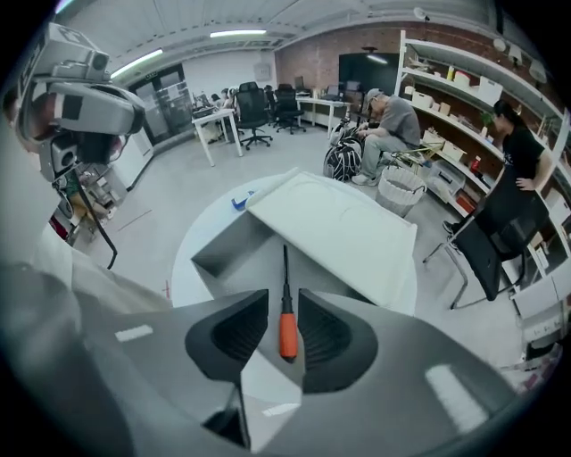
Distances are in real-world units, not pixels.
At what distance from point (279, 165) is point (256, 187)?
1605mm

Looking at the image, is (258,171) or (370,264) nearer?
(370,264)

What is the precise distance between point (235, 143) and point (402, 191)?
9.983 ft

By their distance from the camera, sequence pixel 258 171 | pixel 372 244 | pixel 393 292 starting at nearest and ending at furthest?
pixel 393 292 → pixel 372 244 → pixel 258 171

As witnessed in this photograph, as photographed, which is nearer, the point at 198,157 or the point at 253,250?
the point at 253,250

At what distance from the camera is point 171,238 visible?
1.164 metres

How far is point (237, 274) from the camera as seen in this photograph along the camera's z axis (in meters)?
0.230

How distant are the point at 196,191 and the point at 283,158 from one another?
4.374ft

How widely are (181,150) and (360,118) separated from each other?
169.23 inches

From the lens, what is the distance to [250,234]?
0.841 feet

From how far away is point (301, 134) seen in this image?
106.26 inches

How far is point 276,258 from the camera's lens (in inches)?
9.67

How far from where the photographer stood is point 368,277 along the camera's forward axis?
0.147 meters

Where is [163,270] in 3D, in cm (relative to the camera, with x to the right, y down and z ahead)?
(-105.7, 40.6, 96.2)

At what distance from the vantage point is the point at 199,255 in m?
0.196

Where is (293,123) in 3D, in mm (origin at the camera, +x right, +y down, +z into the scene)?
(340, -2730, 3155)

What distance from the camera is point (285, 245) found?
0.244 meters

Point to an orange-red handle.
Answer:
(288, 336)
